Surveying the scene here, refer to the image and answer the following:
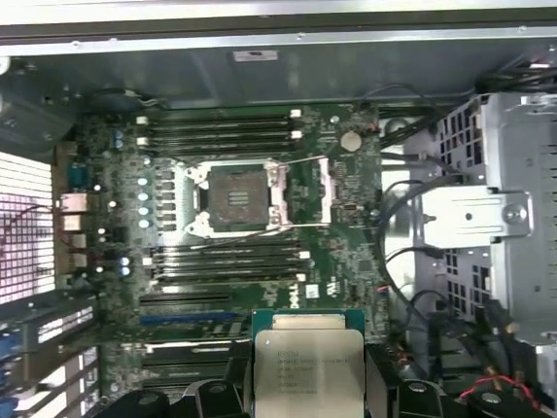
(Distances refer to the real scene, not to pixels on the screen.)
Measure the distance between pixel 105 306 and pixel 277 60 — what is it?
284mm

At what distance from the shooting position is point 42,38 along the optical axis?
0.778 feet

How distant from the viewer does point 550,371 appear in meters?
0.261

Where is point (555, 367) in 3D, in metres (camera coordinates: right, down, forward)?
(0.193, 0.111, 0.259)

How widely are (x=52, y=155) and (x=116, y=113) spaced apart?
7.2cm

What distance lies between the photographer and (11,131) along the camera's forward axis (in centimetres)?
28.1

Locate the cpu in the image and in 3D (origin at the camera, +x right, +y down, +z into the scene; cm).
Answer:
(308, 371), at (1.1, 6.2, 14.4)

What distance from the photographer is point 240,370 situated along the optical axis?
0.125 metres

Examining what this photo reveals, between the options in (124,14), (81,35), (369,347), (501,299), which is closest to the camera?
(369,347)

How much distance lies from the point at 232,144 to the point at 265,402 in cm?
27.9

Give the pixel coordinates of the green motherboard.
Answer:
(351,217)

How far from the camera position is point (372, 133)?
0.383 meters

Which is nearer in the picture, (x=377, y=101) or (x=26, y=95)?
(x=26, y=95)

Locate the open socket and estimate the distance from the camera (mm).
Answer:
(235, 199), 381 mm

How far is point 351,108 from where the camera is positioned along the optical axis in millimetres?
386

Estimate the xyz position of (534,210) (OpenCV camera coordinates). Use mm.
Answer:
(203, 1, 297)

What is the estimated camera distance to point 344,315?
0.496 ft

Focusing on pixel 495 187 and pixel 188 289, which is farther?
pixel 188 289

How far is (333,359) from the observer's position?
0.144m

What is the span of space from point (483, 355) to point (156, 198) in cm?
32.1
